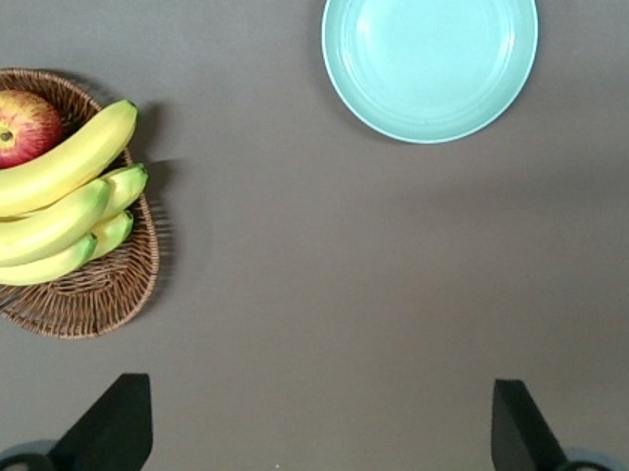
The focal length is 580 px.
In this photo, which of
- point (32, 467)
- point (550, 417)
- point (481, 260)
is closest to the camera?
point (32, 467)

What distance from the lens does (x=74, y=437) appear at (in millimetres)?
125

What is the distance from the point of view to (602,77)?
0.533m

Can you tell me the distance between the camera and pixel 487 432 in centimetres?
66.3

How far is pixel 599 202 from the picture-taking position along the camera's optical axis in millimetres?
572

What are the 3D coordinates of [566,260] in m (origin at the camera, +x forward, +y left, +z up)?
(0.593, -0.265, -0.027)

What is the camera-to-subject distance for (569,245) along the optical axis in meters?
0.588

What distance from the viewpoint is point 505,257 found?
0.598m

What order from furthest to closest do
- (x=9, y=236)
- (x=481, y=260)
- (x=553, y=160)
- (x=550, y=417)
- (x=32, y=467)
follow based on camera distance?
(x=550, y=417)
(x=481, y=260)
(x=553, y=160)
(x=9, y=236)
(x=32, y=467)

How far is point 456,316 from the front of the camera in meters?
0.622

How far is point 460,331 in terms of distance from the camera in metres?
0.627

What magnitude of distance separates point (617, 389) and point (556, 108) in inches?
12.84

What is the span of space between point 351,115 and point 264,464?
0.416 m

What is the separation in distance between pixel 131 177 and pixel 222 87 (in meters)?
0.122

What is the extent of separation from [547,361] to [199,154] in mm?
433

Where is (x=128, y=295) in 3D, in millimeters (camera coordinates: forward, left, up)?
(621, 191, -61)

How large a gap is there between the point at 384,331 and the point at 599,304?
0.765 feet

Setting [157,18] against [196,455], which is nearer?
[157,18]

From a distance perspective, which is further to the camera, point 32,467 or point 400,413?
point 400,413

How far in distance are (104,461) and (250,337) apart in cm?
52.3

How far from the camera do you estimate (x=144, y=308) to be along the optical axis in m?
0.648

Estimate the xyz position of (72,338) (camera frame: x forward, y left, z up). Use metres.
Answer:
(0.667, 0.264, -0.112)
